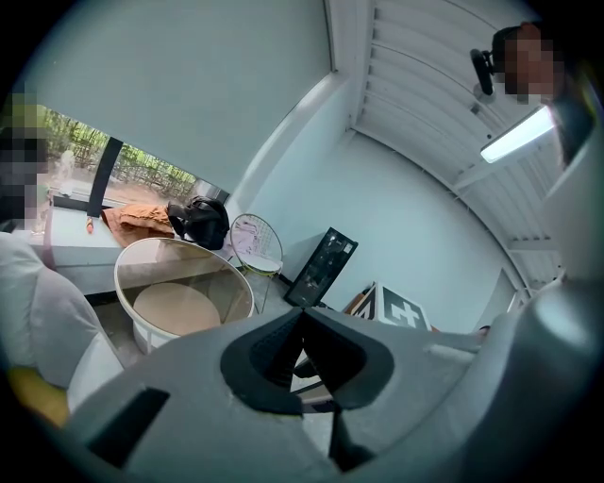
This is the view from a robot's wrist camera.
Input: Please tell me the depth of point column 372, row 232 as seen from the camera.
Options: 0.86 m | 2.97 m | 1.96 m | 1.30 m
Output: 1.96 m
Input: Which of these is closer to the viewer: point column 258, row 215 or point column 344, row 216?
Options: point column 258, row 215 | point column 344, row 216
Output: point column 258, row 215
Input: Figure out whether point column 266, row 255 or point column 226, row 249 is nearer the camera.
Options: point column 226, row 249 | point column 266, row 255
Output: point column 226, row 249
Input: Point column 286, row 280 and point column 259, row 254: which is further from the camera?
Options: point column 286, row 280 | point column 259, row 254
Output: point column 286, row 280
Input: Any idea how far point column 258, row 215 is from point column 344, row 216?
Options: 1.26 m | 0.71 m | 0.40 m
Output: 1.26 m
